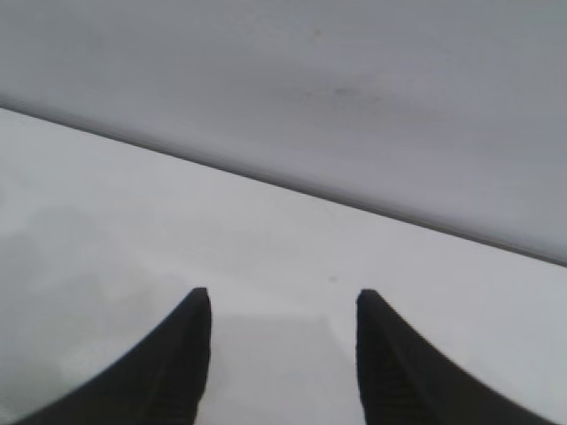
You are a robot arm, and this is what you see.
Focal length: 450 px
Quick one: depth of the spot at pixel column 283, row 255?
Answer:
27.9 cm
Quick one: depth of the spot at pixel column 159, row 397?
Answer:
7.7 cm
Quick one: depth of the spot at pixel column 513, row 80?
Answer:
24.6 cm
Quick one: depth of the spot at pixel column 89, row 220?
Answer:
28.4 cm
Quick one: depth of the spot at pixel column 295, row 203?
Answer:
31.0 cm
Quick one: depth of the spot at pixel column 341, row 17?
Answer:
24.4 cm
